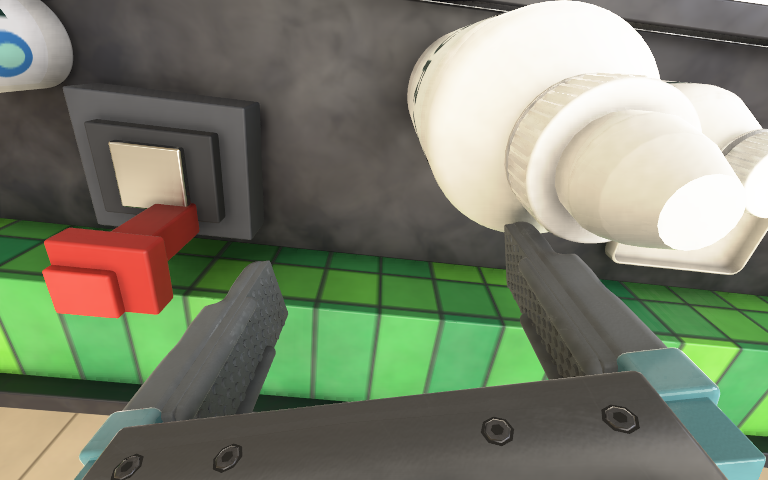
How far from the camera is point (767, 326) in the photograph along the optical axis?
1.102ft

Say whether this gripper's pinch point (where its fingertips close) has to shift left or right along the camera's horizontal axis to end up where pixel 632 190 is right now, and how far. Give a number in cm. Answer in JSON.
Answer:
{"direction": "right", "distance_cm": 5.1}

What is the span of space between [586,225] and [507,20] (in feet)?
0.267

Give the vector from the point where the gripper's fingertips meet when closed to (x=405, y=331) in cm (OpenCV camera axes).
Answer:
(1.5, 6.0, 14.2)

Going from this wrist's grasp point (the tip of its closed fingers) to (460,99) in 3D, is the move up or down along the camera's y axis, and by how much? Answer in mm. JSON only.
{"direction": "up", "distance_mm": 64}

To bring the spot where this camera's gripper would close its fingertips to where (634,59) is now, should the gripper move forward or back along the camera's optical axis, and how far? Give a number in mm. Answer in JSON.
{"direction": "back", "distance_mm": 31}

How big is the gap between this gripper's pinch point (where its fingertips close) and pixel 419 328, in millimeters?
154

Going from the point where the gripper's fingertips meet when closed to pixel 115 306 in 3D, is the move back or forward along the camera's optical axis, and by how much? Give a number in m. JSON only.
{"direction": "forward", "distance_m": 0.044}

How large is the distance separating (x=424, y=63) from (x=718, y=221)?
18.6 cm

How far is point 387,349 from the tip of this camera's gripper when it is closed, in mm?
169

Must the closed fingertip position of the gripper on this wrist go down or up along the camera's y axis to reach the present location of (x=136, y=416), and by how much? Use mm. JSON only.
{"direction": "down", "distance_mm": 27}

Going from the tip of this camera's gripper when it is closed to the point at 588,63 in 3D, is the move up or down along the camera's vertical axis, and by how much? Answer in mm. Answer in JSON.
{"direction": "up", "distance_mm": 69}

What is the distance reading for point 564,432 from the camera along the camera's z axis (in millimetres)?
53

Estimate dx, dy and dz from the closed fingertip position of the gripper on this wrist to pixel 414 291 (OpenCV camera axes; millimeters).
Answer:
(25, 32, 168)

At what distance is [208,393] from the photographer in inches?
3.83

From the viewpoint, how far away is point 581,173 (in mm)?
89

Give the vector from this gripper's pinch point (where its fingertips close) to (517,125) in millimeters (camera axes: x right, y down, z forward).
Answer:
(40, -49, -37)

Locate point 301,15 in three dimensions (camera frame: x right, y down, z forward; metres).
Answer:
(-0.062, -0.168, 0.274)

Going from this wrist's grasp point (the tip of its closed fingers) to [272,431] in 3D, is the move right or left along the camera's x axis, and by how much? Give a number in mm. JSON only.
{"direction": "left", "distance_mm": 21}

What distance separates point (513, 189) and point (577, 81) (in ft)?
0.114
